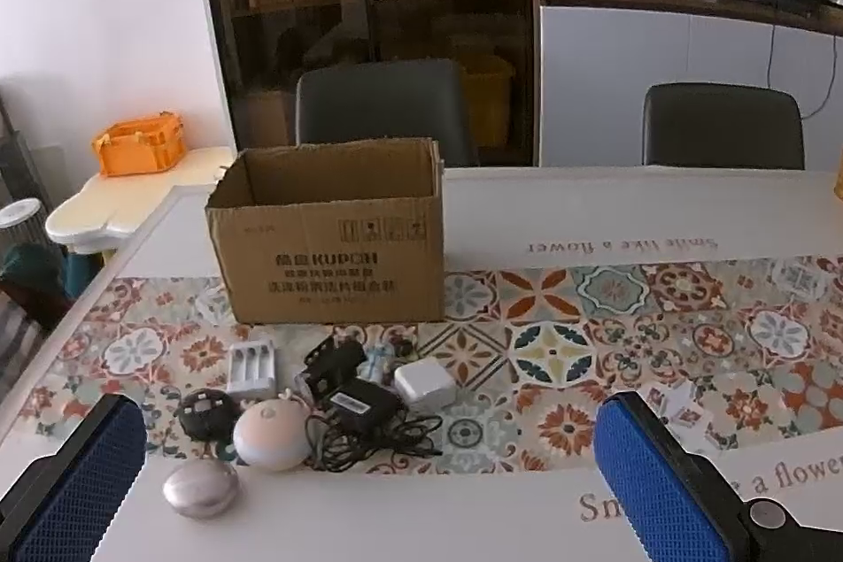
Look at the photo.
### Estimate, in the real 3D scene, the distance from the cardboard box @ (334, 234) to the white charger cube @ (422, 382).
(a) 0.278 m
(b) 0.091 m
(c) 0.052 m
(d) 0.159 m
(d)

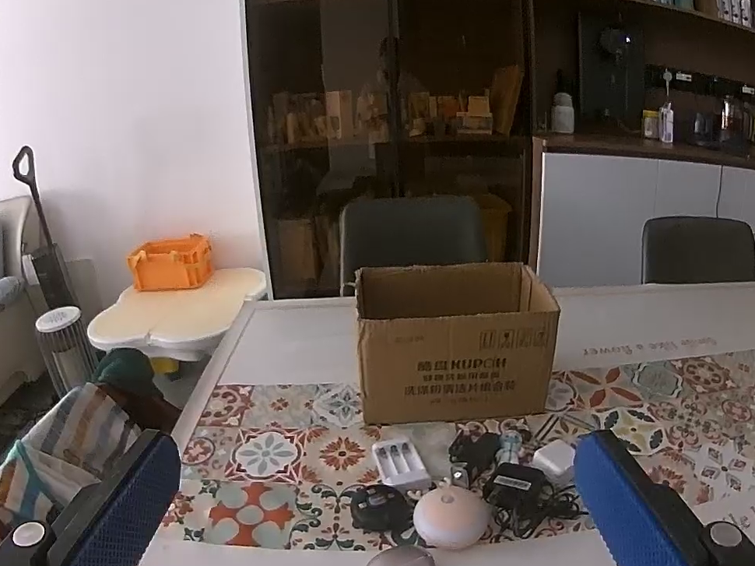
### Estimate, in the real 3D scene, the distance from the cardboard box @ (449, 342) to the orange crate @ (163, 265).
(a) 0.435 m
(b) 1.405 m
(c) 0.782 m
(b)

